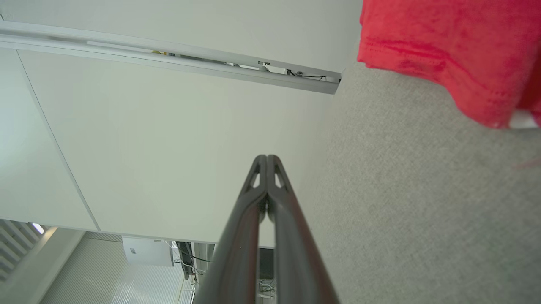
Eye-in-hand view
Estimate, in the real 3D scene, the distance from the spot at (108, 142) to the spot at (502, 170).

1.050m

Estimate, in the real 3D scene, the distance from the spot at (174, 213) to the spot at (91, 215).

0.488m

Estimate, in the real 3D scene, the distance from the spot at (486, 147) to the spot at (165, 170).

0.978m

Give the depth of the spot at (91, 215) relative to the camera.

1.113m

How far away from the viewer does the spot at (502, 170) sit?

0.105m

